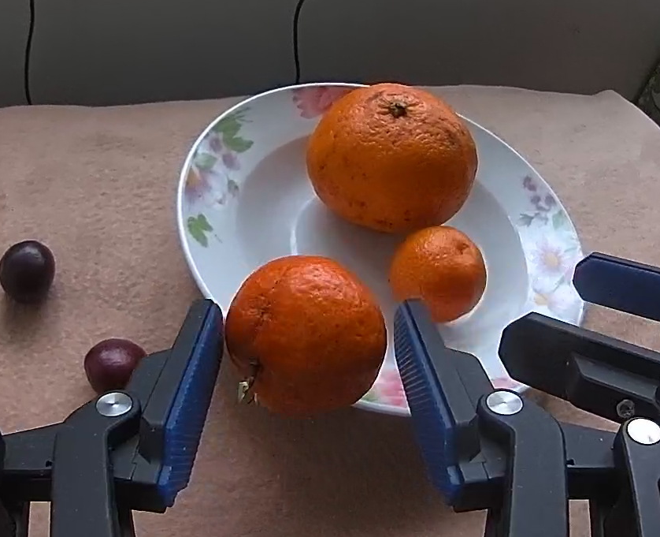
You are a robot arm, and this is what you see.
Operator: Where along the depth axis is the spot at (321, 22), counting from the camera?
1: 390 mm 2: 245 mm
Robot: 1
Operator: Say how far the spot at (236, 430) is from the spot at (262, 138).
1: 208 mm 2: 130 mm 3: 332 mm 4: 532 mm
Robot: 2
Operator: Looking at this photo, is the spot at (545, 367) or the spot at (650, 247) farther from where the picture was taken?
1: the spot at (545, 367) 2: the spot at (650, 247)
Robot: 2
